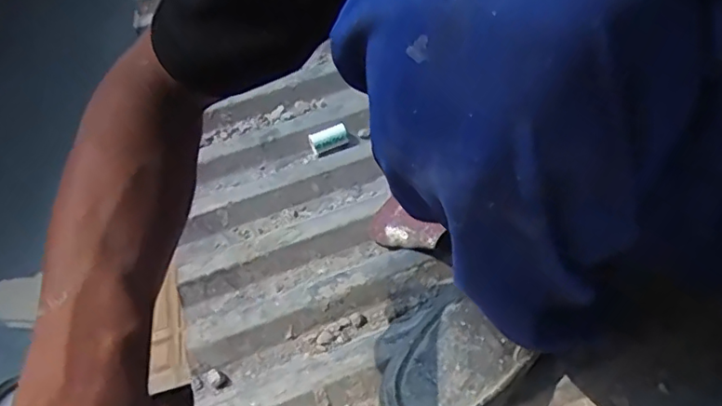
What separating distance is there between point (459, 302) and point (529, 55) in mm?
364

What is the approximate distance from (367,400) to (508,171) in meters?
0.390

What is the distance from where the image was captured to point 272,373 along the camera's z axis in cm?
55.1

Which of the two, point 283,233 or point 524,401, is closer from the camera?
point 524,401

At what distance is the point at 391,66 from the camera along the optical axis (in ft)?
0.630

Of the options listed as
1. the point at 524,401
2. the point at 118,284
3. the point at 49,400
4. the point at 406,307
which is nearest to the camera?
the point at 49,400

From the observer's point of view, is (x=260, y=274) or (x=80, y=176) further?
(x=260, y=274)

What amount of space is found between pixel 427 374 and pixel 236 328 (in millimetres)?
202

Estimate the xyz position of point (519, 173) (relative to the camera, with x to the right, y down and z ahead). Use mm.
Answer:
(54, -10, 193)

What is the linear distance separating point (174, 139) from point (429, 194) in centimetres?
17.3

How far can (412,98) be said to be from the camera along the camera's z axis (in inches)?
7.46

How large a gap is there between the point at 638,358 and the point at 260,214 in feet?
1.387

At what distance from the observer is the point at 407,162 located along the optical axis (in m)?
0.209

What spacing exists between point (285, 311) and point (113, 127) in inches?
12.07

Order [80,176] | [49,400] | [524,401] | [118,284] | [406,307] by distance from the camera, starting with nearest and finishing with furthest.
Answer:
[49,400] < [118,284] < [80,176] < [524,401] < [406,307]

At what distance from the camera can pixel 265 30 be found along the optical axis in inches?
11.99

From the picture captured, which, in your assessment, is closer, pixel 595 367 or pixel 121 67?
pixel 121 67

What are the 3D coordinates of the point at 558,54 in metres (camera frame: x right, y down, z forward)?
(0.058, -0.043, 0.166)

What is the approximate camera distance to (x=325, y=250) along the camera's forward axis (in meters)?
0.633

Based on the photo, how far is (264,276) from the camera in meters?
0.623

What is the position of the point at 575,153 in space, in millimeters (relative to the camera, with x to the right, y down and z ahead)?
(75, -17, 198)

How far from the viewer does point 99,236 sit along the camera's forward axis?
11.13 inches

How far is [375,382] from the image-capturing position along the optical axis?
529mm
